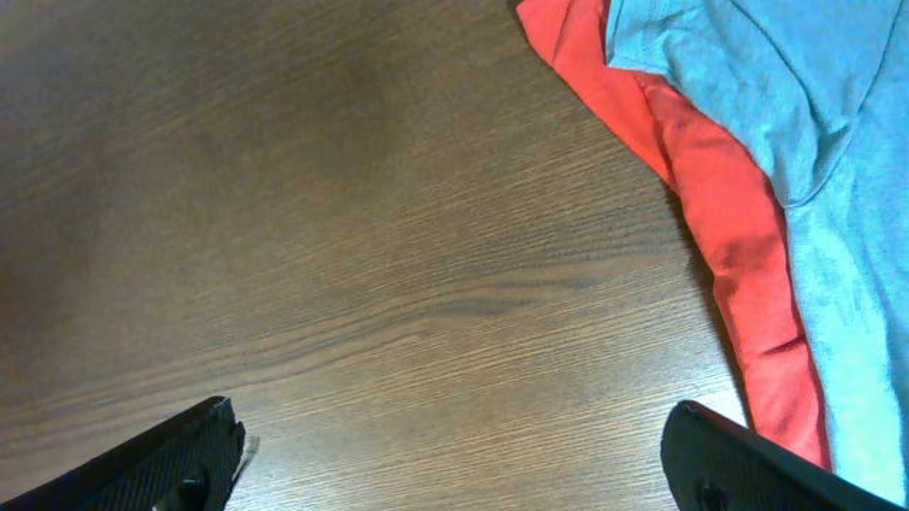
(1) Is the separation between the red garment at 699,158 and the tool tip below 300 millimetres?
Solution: yes
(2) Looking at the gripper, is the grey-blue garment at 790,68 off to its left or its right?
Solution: right
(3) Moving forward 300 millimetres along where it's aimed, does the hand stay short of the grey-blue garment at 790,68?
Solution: no
